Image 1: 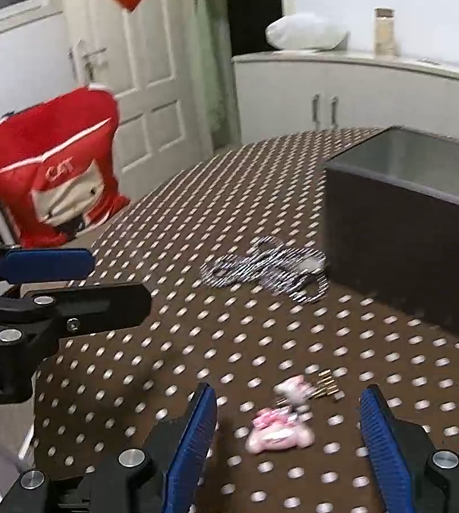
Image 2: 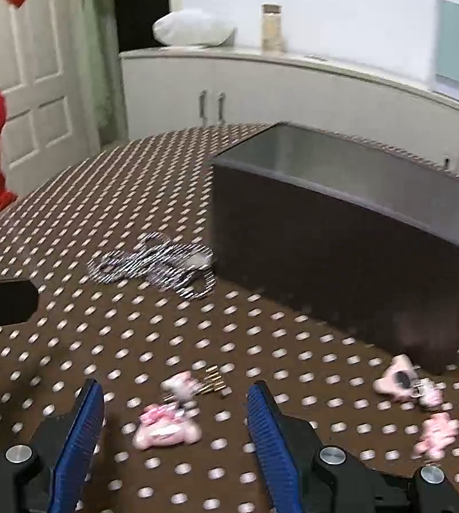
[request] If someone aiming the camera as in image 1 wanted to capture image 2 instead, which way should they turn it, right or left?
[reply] Right.
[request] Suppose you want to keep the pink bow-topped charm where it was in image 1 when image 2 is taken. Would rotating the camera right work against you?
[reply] Yes.
